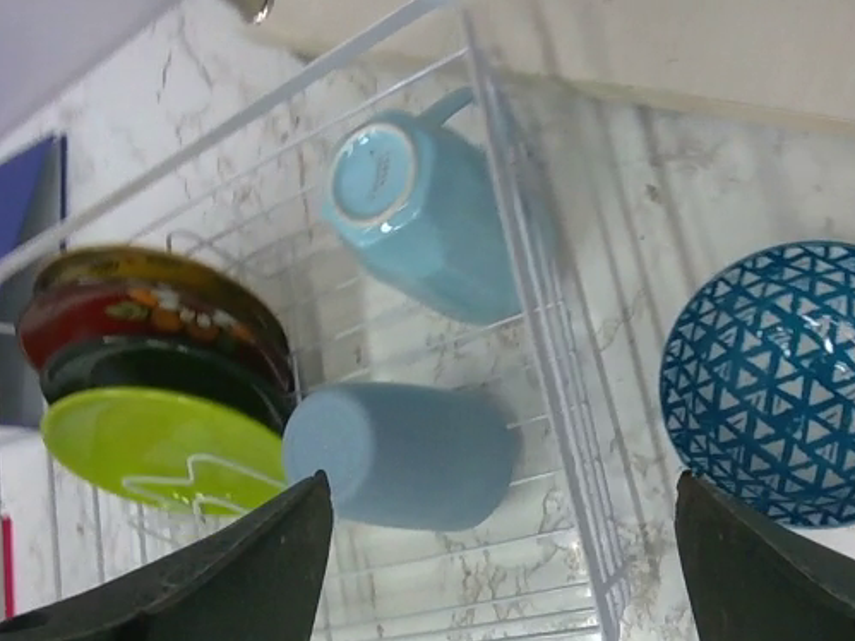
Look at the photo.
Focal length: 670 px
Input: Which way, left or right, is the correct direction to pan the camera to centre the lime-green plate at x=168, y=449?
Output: left
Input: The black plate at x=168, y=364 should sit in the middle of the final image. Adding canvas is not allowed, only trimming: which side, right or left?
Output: right
